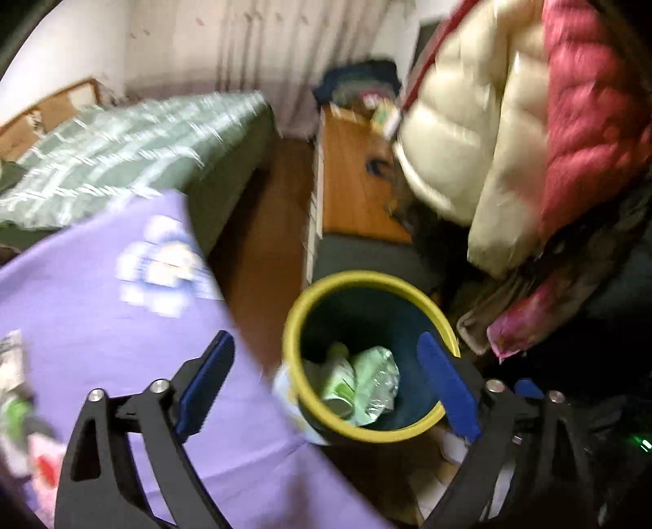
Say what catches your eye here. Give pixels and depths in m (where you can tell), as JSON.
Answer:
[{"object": "yellow-rimmed dark bin", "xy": [367, 277], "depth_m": 0.363}, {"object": "crumpled green wrapper", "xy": [377, 378], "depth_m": 0.359}, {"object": "wooden cabinet", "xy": [351, 183], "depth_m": 0.830}, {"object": "green quilted bed", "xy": [122, 150]}, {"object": "purple-clothed table", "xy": [101, 309]}]

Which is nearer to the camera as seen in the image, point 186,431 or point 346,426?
point 186,431

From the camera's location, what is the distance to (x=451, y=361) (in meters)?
0.082

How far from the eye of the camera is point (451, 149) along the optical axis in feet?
0.961

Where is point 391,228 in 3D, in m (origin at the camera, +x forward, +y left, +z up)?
(0.682, -0.188, 0.112)

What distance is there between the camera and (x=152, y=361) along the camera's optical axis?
0.582ft

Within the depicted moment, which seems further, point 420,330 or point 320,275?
point 320,275

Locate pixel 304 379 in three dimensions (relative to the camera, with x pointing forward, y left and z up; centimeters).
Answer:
(24.5, 2.1, -11.7)

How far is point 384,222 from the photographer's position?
69.3 cm

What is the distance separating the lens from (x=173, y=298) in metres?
0.224

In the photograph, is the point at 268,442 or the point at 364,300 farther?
the point at 364,300

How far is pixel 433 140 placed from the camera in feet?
1.054

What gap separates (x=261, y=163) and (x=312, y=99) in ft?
3.284

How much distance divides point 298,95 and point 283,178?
115.9 cm

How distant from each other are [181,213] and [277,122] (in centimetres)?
265.8

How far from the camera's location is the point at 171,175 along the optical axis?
657 mm

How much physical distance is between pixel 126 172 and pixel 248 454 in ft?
3.150

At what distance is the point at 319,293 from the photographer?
327 millimetres
